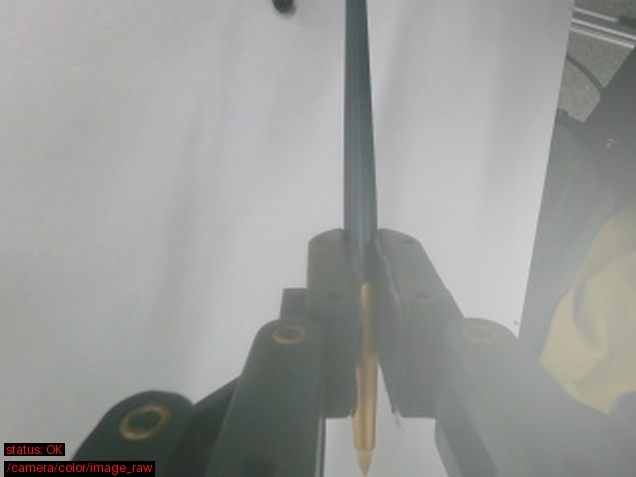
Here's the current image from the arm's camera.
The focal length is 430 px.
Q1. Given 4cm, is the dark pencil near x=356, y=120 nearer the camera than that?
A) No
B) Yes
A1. A) No

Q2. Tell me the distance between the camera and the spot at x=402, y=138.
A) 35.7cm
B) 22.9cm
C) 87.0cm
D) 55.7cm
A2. B) 22.9cm

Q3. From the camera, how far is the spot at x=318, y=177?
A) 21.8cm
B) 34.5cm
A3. A) 21.8cm

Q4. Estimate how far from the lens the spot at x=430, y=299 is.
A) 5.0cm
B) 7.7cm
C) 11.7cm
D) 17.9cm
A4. B) 7.7cm

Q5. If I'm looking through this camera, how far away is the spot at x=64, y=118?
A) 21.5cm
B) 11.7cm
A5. A) 21.5cm

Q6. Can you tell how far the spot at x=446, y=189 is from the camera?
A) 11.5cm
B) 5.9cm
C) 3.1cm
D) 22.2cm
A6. D) 22.2cm

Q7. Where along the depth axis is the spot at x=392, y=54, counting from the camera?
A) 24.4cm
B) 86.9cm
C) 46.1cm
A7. A) 24.4cm

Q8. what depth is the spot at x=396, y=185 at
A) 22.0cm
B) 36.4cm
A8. A) 22.0cm

